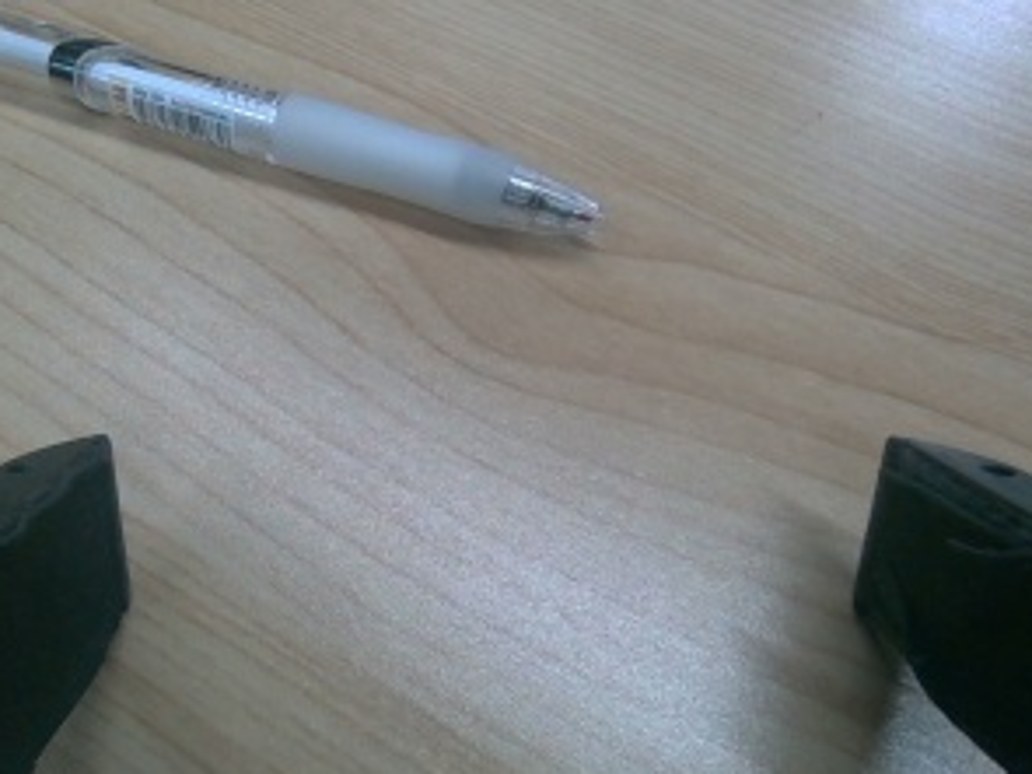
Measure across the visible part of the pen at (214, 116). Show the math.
Real size ≈ 1.0 cm
Edge pixels: (207, 141), (225, 81)
Size in pixels = √((225 − 207)² + (141 − 81)²) = 63 px
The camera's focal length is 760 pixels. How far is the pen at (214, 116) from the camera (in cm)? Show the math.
Depth = focal length × real size ÷ size in pixels = 760 × 1.0 ÷ 63 = 12.1 cm
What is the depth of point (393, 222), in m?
0.125
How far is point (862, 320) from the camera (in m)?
0.116
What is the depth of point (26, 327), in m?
0.116
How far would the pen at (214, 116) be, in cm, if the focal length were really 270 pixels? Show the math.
Depth = focal length × real size ÷ size in pixels = 270 × 1.0 ÷ 63 = 4.3 cm
